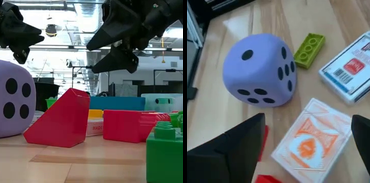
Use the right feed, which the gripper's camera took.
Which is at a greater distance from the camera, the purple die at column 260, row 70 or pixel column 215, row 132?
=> Pixel column 215, row 132
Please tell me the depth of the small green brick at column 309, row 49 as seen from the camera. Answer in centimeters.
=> ~27.4 cm
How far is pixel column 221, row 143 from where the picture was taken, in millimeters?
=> ~67 mm
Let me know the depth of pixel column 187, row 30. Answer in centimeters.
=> ~52.0 cm
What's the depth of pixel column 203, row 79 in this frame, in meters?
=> ~0.374 m
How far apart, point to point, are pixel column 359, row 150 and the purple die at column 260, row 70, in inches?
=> ~5.4 in
